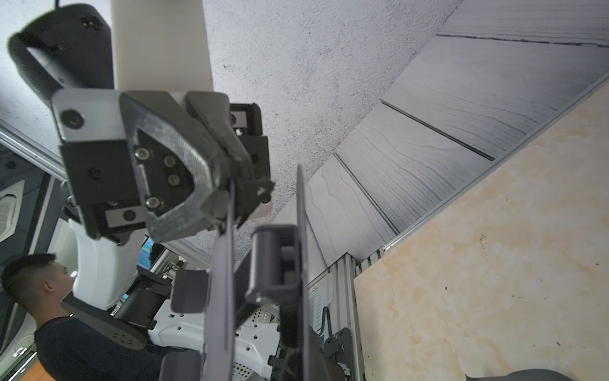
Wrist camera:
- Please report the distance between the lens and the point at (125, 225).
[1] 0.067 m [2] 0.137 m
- [2] 0.137 m
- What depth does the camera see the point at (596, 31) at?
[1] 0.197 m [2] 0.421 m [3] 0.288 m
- [2] 0.421 m
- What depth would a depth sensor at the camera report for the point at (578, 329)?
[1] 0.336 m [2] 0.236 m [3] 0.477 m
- [2] 0.236 m
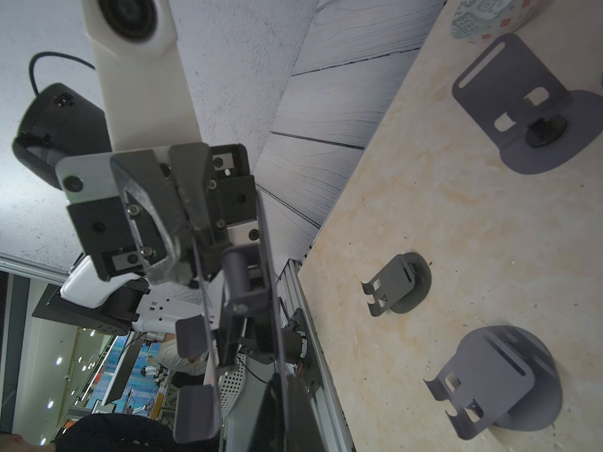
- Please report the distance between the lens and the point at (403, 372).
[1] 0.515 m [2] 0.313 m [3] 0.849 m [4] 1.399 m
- [2] 0.313 m
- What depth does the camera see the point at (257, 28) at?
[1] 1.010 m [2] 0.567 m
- [2] 0.567 m
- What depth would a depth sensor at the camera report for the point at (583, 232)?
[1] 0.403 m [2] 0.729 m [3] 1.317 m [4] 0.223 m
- [4] 0.223 m
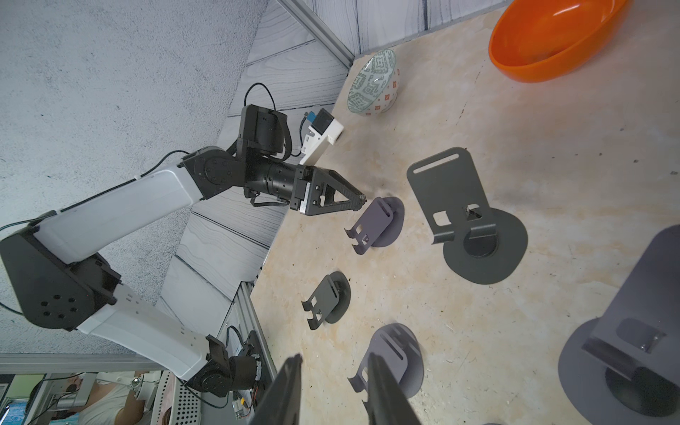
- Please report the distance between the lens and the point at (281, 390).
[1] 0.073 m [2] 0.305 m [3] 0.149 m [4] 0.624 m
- [1] 0.073 m
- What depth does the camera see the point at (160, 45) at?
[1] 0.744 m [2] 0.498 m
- [2] 0.498 m
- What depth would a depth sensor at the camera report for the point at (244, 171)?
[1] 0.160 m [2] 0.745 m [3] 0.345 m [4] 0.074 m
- [3] 0.345 m
